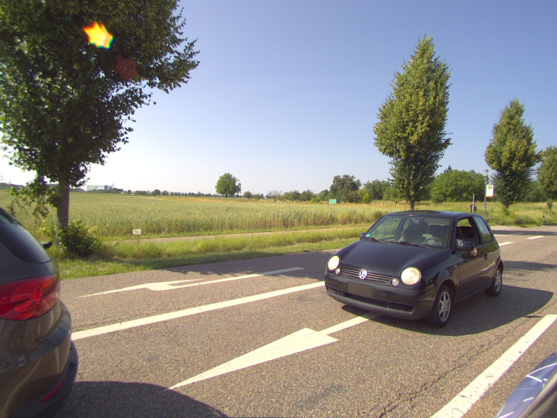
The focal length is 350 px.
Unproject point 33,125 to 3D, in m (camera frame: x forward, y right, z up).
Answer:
(7.45, -5.49, 1.80)

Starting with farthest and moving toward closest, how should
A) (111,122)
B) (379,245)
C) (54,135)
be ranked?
(111,122)
(54,135)
(379,245)

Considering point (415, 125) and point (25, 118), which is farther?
point (415, 125)

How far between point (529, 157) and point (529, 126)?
296 centimetres

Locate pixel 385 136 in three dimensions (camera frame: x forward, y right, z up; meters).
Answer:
(21.41, 6.52, 4.27)

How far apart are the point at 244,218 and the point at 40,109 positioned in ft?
42.8

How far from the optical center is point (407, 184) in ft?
69.7

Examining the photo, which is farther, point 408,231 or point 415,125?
point 415,125

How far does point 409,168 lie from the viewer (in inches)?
816

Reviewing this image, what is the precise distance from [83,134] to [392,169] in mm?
19000

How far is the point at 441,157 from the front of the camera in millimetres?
21328

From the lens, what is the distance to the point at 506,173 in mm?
34483

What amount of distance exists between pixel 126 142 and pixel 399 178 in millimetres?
17052

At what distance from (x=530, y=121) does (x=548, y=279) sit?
1314 inches

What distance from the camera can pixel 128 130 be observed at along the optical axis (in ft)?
32.1

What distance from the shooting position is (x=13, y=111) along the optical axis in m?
7.38

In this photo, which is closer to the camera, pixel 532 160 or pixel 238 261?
pixel 238 261

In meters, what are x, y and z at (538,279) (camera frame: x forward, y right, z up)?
(7.62, 5.48, -1.42)

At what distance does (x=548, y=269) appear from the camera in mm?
8717

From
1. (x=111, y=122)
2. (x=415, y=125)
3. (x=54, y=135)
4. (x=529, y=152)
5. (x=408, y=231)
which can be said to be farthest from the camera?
(x=529, y=152)

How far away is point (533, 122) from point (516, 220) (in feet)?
29.6

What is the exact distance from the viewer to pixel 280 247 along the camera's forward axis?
1294 centimetres

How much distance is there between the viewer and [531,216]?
37068mm
